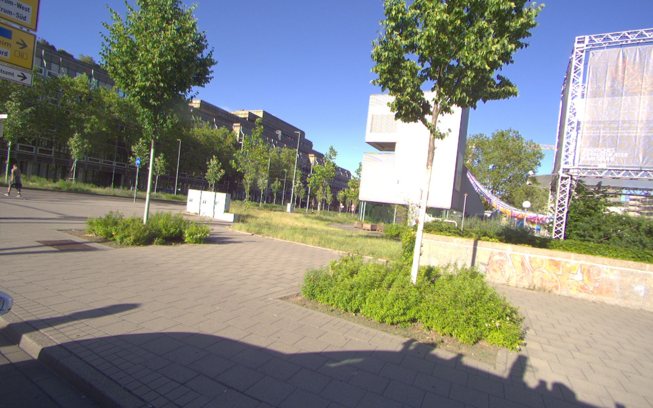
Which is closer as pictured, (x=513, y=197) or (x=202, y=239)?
(x=202, y=239)

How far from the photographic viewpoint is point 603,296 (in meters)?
7.05

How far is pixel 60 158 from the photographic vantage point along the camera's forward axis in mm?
57793

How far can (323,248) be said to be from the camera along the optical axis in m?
10.4

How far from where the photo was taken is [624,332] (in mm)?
5135

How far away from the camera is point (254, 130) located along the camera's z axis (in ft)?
86.1

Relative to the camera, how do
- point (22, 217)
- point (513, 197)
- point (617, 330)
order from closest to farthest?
point (617, 330) < point (22, 217) < point (513, 197)

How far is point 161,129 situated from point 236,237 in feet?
12.5

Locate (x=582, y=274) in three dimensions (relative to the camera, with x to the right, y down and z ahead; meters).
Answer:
(5.49, 1.27, 7.25)

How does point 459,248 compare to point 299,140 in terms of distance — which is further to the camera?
point 299,140

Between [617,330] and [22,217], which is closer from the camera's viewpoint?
[617,330]

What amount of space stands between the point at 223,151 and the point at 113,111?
28800 mm

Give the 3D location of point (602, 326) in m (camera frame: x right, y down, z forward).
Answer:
(4.34, 1.73, 5.31)

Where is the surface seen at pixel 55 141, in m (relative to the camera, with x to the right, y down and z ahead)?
(-43.66, -11.09, 53.89)

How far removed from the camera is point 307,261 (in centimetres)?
792

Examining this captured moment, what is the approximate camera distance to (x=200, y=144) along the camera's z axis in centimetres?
7445

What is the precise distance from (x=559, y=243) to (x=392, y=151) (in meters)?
28.4

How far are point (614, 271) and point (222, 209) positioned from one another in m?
16.8

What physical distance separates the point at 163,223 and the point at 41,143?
64.8 metres

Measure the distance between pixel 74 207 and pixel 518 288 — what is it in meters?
18.2

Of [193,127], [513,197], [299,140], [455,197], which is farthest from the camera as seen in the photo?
[513,197]

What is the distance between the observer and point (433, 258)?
346 inches

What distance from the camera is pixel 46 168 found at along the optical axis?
58858 mm
